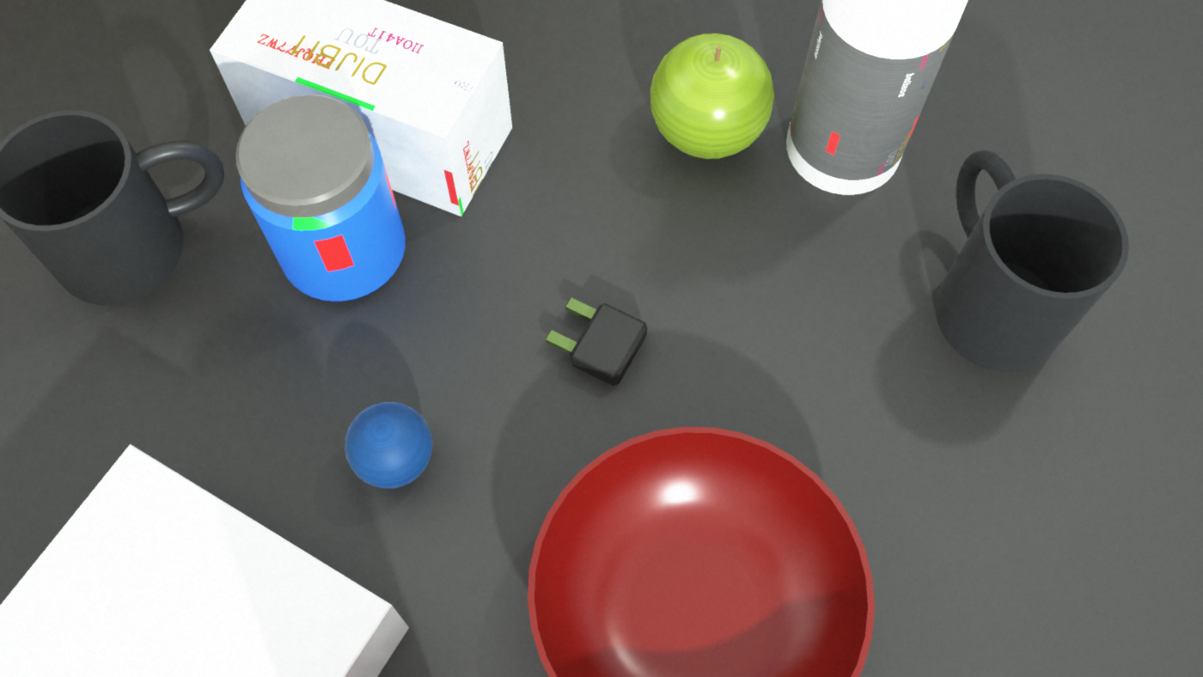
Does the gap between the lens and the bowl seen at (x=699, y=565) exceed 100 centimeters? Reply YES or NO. NO
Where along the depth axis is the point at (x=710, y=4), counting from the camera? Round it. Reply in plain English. That's 71 centimeters.
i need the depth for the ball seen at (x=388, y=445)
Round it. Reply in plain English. Somewhere near 55 centimeters.
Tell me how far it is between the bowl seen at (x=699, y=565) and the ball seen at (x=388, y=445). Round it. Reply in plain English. Looks like 16 centimeters.
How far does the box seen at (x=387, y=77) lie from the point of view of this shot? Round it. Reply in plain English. I'd say 59 centimeters.
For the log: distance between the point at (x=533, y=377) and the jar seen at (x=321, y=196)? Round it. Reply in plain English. That's roughly 15 centimeters.
